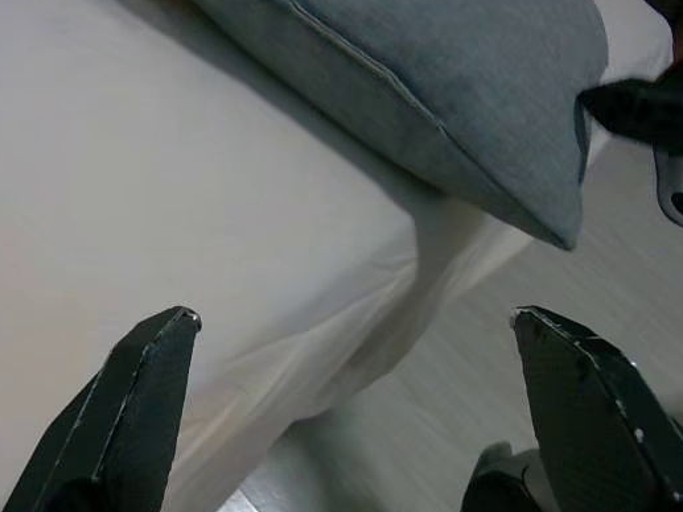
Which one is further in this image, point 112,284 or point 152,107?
point 152,107

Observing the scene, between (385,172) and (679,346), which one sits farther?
(679,346)

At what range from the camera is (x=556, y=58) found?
0.875 feet

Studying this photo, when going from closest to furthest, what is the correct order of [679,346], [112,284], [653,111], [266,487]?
1. [112,284]
2. [653,111]
3. [266,487]
4. [679,346]

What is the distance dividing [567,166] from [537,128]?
24 mm

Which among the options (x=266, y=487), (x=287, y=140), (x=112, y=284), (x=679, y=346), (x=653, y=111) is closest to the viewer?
(x=112, y=284)

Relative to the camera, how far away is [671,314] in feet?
3.118

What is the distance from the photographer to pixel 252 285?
23.8 cm

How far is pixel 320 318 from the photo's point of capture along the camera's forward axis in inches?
10.17

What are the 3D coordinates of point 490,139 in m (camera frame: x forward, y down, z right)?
(0.249, -0.053, 0.067)

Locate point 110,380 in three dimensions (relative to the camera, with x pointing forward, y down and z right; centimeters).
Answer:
(7.7, 1.8, -3.4)

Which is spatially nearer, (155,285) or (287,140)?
(155,285)

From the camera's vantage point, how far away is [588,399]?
8.2 centimetres

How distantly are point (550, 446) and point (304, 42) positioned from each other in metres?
0.233

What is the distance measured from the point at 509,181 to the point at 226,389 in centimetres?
15.9

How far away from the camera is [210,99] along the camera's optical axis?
0.287m

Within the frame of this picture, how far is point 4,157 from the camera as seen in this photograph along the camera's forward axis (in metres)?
0.225

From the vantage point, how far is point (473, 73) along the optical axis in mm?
246

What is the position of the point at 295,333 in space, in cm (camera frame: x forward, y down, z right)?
(24.7, 3.6, -2.2)

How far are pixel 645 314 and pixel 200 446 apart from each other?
91.5 centimetres

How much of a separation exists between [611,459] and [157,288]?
0.183 metres

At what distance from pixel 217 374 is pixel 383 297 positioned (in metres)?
0.113

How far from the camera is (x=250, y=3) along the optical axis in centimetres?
27.1
